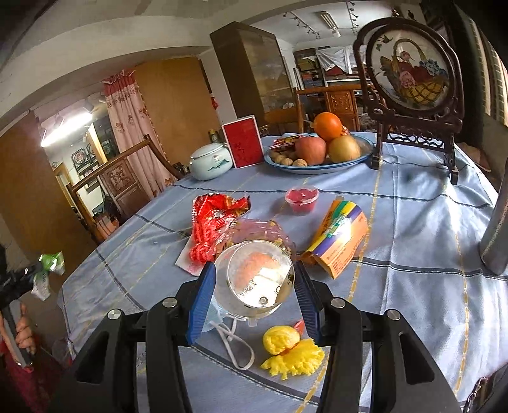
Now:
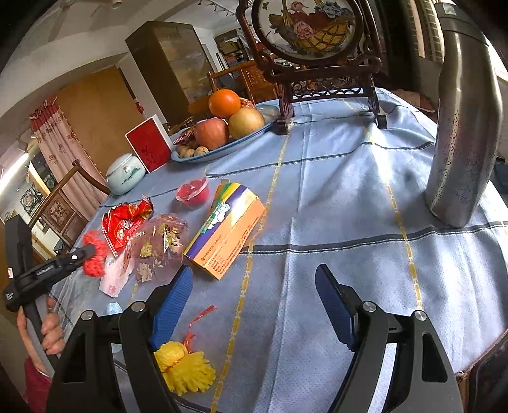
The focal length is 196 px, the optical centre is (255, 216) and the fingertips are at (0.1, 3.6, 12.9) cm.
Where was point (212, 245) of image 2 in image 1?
[335, 248]
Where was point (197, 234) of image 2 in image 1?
[322, 237]
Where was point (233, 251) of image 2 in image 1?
[347, 258]
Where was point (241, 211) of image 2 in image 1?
[356, 227]
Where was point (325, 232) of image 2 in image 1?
[414, 258]
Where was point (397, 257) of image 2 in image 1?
[457, 286]
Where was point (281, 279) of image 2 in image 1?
[382, 287]
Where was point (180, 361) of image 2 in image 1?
[297, 346]
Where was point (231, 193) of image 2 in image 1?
[350, 210]
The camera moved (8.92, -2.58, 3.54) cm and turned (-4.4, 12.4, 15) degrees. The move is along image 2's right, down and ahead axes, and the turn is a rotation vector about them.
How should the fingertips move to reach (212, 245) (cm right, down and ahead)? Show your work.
In image 1: (335, 248)
Lens distortion: too large to triangulate
Depth ~ 18.3 cm
Right of the camera = (x - centre x) * depth / focal length = (212 - 255) * 18.3 / 196 = -4.0 cm
Down from the camera = (y - centre y) * depth / focal length = (245 - 216) * 18.3 / 196 = 2.7 cm
From the fingertips = (right, down, depth) - fingertips = (-4.0, 2.7, 18.3) - (0.1, 3.6, 12.9) = (-4.1, -0.9, 5.4) cm
Would the fingertips close on that exact spot? no
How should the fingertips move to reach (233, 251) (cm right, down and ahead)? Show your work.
In image 1: (347, 258)
Lens distortion: too large to triangulate
Depth ~ 19.1 cm
Right of the camera = (x - centre x) * depth / focal length = (233 - 255) * 19.1 / 196 = -2.1 cm
Down from the camera = (y - centre y) * depth / focal length = (251 - 216) * 19.1 / 196 = 3.4 cm
From the fingertips = (right, down, depth) - fingertips = (-2.1, 3.4, 19.1) - (0.1, 3.6, 12.9) = (-2.2, -0.2, 6.2) cm
Would the fingertips close on that exact spot? no
